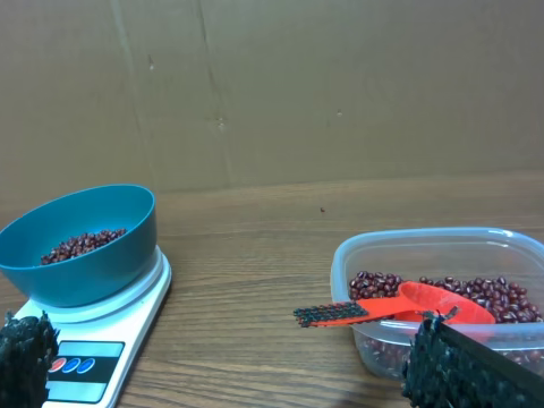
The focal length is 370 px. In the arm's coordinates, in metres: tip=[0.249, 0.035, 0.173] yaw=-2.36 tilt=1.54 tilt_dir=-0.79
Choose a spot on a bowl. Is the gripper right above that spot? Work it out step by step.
Bowl: pixel (76, 243)
Spot straight below the gripper: below the image
Gap right in the image ≈ -0.210 m
Gap up in the image ≈ 0.290 m
Image right, in the arm's axes = (cos(yaw), sin(yaw)) = (cos(-2.36), sin(-2.36)) = (-0.710, -0.704)
Image up, in the arm's axes = (-sin(yaw), cos(yaw)) = (0.704, -0.710)
Move = gap right · image right + gap up · image up = -0.210 · (-0.710, -0.704) + 0.290 · (0.704, -0.710) = (0.353, -0.058) m
Goal = tip + move = (0.249, 0.035) + (0.353, -0.058) = (0.602, -0.023) m
Distance to move = √(0.353² + (-0.058)²) = 0.358 m
Lined up (within 0.02 m)? 0.358 ≥ 0.02, so no
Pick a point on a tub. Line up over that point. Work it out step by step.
Tub: pixel (467, 260)
Spot straight below the gripper: below the image
Gap right in the image ≈ 0.176 m
Gap up in the image ≈ 0.187 m
Image right, in the arm's axes = (cos(yaw), sin(yaw)) = (cos(-2.36), sin(-2.36)) = (-0.710, -0.704)
Image up, in the arm's axes = (-sin(yaw), cos(yaw)) = (0.704, -0.710)
Move = gap right · image right + gap up · image up = 0.176 · (-0.710, -0.704) + 0.187 · (0.704, -0.710) = (0.007, -0.257) m
Goal = tip + move = (0.249, 0.035) + (0.007, -0.257) = (0.256, -0.222) m
Distance to move = √(0.007² + (-0.257)²) = 0.257 m
Lined up before moving (within 0.02 m)? 0.257 ≥ 0.02, so no
